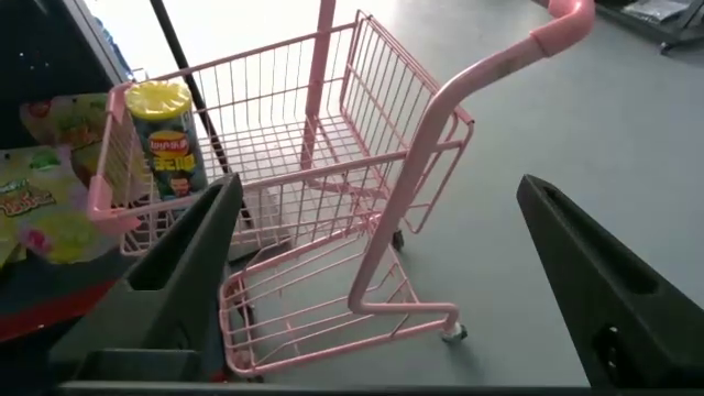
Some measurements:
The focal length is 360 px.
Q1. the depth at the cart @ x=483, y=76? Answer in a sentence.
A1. The z-distance from the camera to the cart @ x=483, y=76 is 36 centimetres.

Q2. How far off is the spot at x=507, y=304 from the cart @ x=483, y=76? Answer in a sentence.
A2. In the real scene, the cart @ x=483, y=76 and the spot at x=507, y=304 are separated by 94 centimetres, point to point.

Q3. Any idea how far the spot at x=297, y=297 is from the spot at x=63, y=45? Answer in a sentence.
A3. The spot at x=63, y=45 lies at a distance from the spot at x=297, y=297 of about 83 centimetres.

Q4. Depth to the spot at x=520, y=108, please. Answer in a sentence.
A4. In camera coordinates, the spot at x=520, y=108 has a depth of 175 centimetres.

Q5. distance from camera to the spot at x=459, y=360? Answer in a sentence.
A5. The estimated depth of the spot at x=459, y=360 from the camera is 100 centimetres.

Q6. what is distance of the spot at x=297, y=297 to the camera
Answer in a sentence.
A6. Looking through the camera, the spot at x=297, y=297 is about 112 centimetres away.

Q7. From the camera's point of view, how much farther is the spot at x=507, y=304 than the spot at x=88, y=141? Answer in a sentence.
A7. Measured from the camera, the spot at x=507, y=304 sits behind the spot at x=88, y=141 by 48 centimetres.

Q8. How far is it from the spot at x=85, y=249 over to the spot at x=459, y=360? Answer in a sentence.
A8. The estimated distance from the spot at x=459, y=360 to the spot at x=85, y=249 is 92 centimetres.

